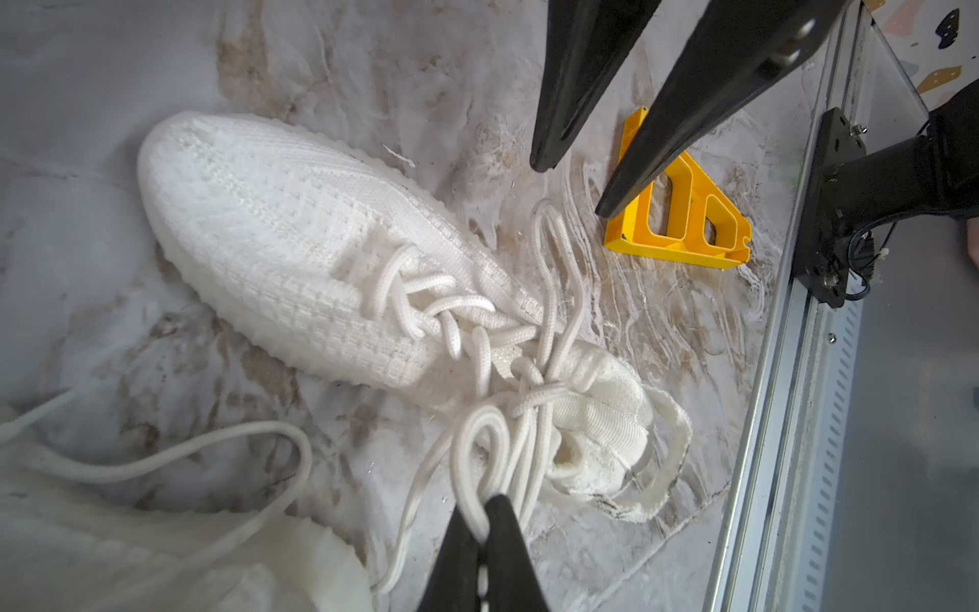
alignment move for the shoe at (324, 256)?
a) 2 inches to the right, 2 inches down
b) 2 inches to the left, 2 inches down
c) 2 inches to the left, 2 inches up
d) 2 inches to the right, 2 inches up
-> c
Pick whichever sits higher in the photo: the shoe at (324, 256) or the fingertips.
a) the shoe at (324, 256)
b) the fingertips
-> a
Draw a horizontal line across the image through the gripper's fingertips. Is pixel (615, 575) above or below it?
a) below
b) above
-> a
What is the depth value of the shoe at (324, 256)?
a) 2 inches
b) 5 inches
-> b
